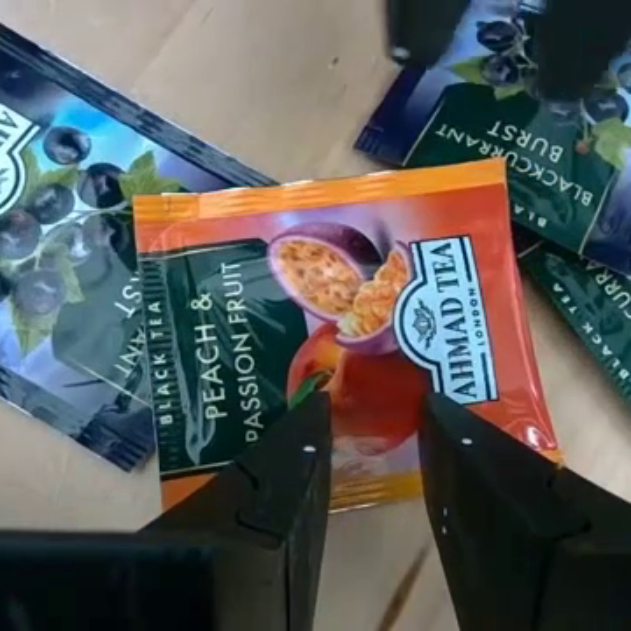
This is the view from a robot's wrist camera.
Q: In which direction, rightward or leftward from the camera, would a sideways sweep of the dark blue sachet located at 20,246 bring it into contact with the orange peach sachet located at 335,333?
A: rightward
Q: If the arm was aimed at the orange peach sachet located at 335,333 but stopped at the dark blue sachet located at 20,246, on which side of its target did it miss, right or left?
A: left
